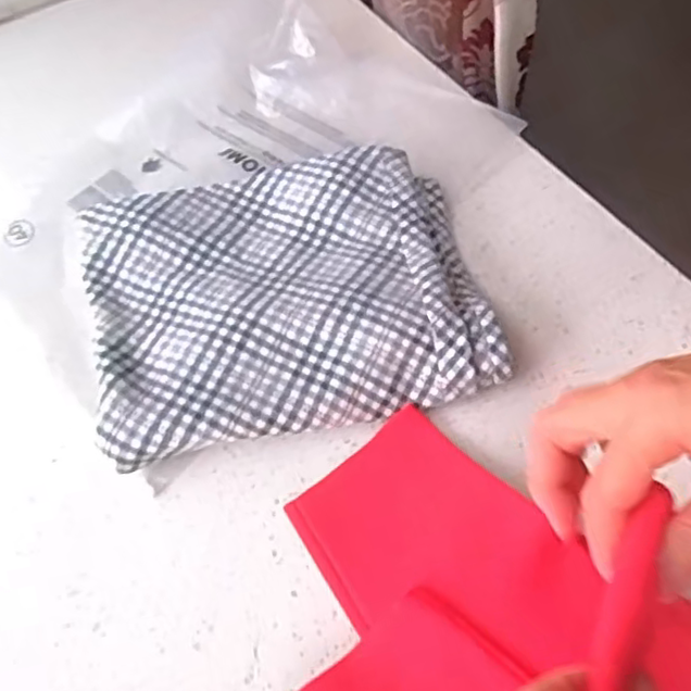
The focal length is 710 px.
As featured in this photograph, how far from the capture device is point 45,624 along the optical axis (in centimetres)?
39.6

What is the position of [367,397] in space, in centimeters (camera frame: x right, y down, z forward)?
(1.4, 3.1, 43.4)

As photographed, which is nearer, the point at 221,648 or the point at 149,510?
the point at 221,648

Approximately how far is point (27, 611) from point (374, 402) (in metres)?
0.230

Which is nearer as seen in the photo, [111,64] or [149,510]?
[149,510]

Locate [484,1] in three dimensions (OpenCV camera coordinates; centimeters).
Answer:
(14.6, -36.2, 75.2)

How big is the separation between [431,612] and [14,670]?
0.748ft

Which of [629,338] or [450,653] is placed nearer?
[450,653]

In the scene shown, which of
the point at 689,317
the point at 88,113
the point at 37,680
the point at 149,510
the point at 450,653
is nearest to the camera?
the point at 450,653

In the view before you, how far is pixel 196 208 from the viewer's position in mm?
522

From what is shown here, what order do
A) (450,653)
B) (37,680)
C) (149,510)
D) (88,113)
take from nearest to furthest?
(450,653) → (37,680) → (149,510) → (88,113)

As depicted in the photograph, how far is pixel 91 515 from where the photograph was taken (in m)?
0.432

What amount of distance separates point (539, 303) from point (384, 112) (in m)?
0.236

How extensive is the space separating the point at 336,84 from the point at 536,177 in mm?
198

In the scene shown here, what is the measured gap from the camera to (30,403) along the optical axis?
0.471 m

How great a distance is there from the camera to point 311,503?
0.419m

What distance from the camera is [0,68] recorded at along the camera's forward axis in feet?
2.312

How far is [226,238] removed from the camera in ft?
1.668

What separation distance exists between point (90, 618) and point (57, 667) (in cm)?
2.8

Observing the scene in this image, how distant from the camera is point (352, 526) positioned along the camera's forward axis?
401mm

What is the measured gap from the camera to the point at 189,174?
1.977ft

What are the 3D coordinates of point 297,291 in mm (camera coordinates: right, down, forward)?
(-32, -35, 466)

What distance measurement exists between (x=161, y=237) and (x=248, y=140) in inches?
6.08
